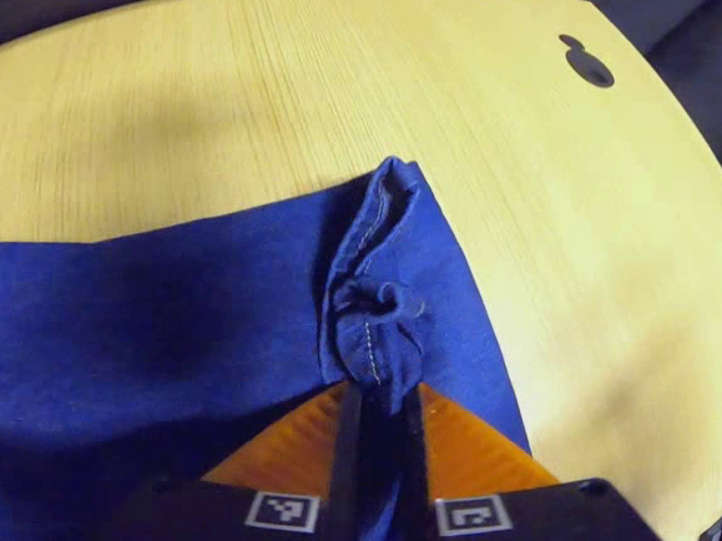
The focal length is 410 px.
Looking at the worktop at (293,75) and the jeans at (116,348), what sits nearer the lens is the jeans.
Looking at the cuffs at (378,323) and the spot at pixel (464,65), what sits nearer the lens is the cuffs at (378,323).
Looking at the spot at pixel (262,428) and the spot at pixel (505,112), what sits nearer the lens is the spot at pixel (262,428).
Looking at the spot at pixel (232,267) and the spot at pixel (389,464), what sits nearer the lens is the spot at pixel (389,464).
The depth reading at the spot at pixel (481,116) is 20.6 cm.
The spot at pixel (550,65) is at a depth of 23.3 cm.
